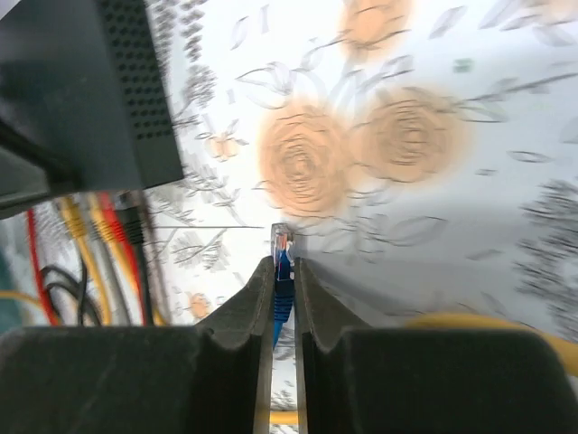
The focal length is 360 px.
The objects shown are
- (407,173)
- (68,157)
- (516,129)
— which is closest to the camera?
(516,129)

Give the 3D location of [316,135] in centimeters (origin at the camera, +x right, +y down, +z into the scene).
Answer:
(1.0, -3.2, 13.1)

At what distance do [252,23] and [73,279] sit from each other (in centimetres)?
28.2

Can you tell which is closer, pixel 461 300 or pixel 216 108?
pixel 461 300

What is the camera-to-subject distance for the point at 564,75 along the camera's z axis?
87 mm

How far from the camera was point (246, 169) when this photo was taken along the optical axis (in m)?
0.157

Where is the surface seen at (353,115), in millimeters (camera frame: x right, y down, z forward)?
(22, -36, 121)

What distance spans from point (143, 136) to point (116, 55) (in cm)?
3.5

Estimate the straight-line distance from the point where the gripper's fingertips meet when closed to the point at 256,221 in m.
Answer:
0.027

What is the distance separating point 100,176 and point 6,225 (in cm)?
29.0

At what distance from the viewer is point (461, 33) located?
0.096 metres

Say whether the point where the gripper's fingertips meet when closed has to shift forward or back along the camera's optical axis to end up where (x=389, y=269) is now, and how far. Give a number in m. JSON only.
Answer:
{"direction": "back", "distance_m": 0.019}

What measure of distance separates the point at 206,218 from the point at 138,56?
8.1 centimetres

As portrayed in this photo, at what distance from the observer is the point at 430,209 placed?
0.115m

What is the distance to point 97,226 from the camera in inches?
8.72

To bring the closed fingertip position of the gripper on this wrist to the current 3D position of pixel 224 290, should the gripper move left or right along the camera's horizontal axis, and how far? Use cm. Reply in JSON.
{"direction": "left", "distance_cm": 3.4}

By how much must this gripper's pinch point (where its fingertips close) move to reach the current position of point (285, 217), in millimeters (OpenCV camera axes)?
(0, -21, 2)

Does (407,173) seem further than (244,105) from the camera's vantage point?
No

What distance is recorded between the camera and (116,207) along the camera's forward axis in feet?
0.658

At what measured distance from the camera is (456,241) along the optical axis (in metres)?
0.114

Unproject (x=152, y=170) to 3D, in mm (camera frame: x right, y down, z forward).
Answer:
(-64, -24, 165)

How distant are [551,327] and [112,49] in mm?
192

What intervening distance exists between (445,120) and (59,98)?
0.617 ft

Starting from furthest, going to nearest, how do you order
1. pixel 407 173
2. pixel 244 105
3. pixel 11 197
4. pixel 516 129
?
pixel 11 197 > pixel 244 105 > pixel 407 173 > pixel 516 129

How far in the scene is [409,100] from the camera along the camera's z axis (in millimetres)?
109

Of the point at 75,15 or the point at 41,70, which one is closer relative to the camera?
the point at 75,15

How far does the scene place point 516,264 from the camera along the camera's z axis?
0.106 metres
